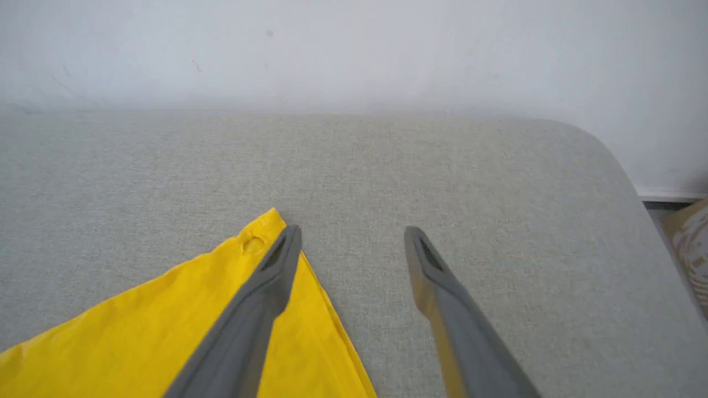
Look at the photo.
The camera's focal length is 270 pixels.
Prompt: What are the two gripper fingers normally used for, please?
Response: Grasping and holding objects.

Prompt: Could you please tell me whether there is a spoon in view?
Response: No, there isn't.

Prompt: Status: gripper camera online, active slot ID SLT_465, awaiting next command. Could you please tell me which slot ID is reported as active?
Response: The active slot ID is SLT_465.

Prompt: Give me the depth of the spot at (260, 240).
Response: I'd say 23.3 centimeters.

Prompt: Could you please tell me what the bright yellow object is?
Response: It is a piece of yellow fabric.

